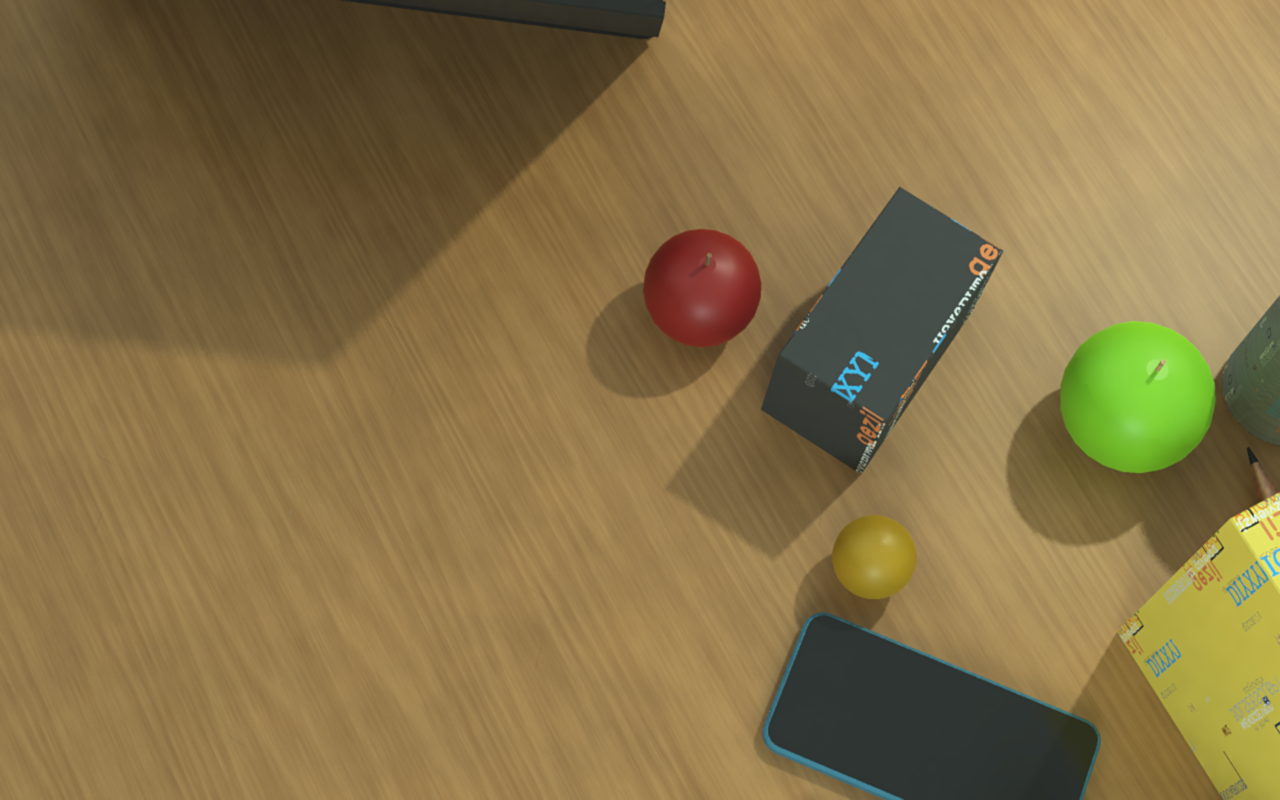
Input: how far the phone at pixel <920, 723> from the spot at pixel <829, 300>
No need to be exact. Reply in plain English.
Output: They're about 218 mm apart.
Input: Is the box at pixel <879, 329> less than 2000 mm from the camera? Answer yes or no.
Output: Yes.
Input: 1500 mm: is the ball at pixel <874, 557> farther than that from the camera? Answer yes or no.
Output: No.
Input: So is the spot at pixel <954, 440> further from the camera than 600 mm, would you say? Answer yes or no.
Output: Yes.
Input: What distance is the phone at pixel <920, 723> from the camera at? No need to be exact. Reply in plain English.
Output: 1046 mm, roughly.
